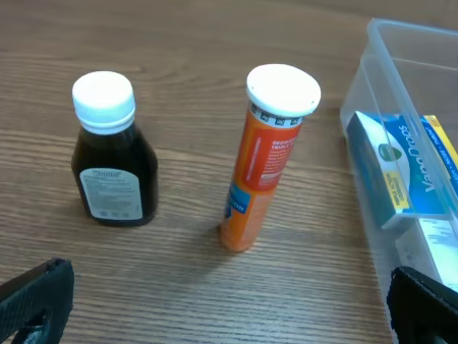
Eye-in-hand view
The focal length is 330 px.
<question>Would a 0.03 meters slot accommodate the brown bottle at (x=114, y=159) widthwise? Yes or no?</question>
<answer>No</answer>
<question>How wide must the gripper open to fit around the white cap at (x=103, y=93)? Report lengths in metres.</question>
<answer>0.029 meters</answer>
<question>distance the container at (x=284, y=94) and the brown bottle at (x=114, y=159)
Report lengths in metres.</question>
<answer>0.102 meters</answer>
<question>Does the brown bottle at (x=114, y=159) or the container at (x=284, y=94) sit farther from the camera?</question>
<answer>The brown bottle</answer>
